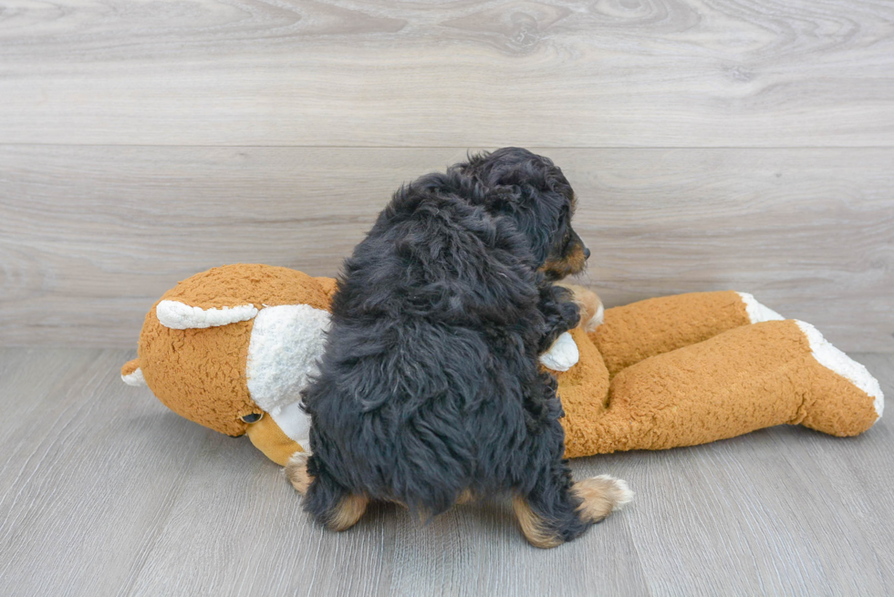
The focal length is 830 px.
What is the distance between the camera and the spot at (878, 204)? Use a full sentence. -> The spot at (878, 204) lies at roughly 85.9 cm from the camera.
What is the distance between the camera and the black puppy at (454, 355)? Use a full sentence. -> The black puppy at (454, 355) lies at roughly 60.0 cm from the camera.
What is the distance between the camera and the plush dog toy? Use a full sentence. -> The plush dog toy lies at roughly 77.2 cm from the camera.
